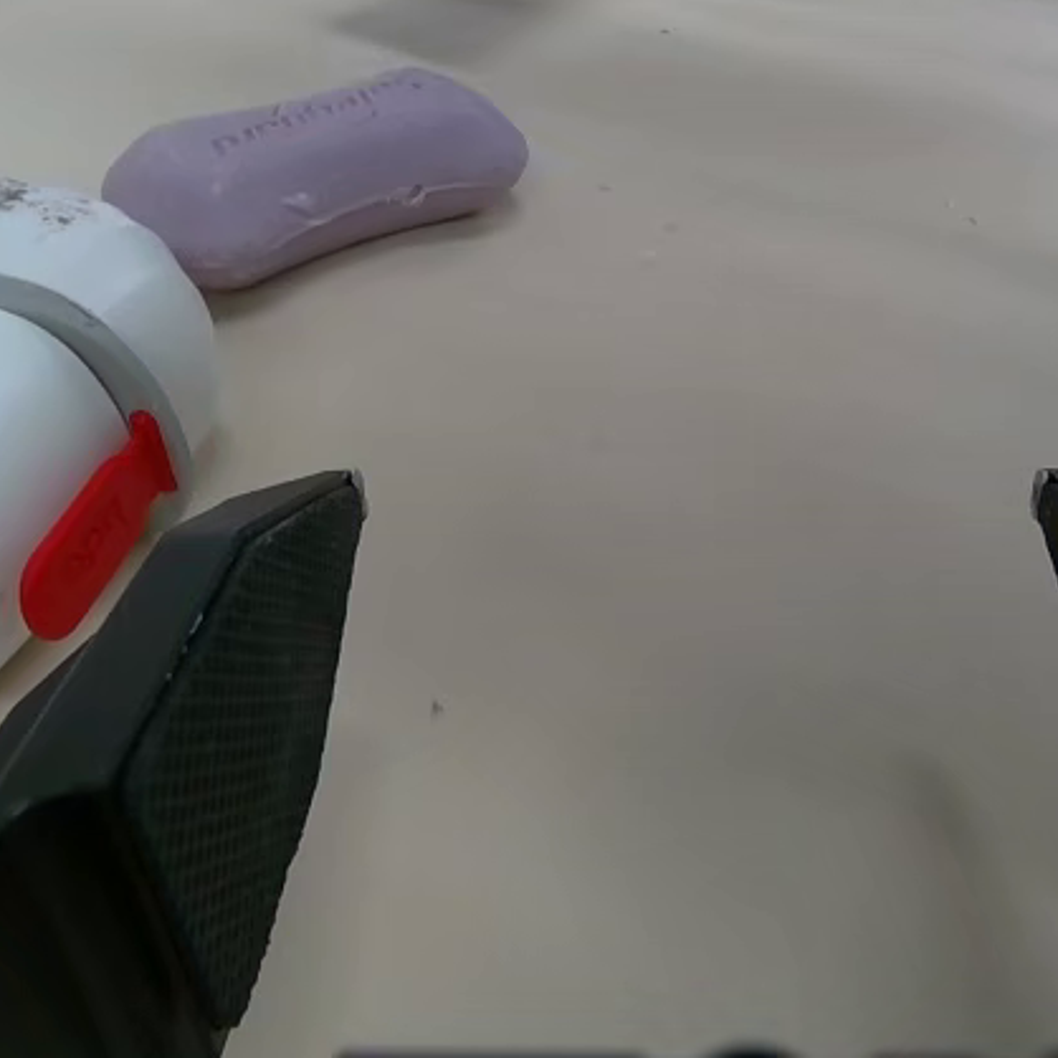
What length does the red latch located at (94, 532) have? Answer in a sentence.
The longest measurement of the red latch located at (94, 532) is around 1.2 in.
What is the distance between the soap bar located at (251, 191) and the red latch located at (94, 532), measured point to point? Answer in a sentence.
The direct distance between the soap bar located at (251, 191) and the red latch located at (94, 532) works out to 3.3 in.
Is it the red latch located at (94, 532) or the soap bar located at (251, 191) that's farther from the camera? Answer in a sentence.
Between the red latch located at (94, 532) and the soap bar located at (251, 191), the object deeper in the scene is the soap bar.
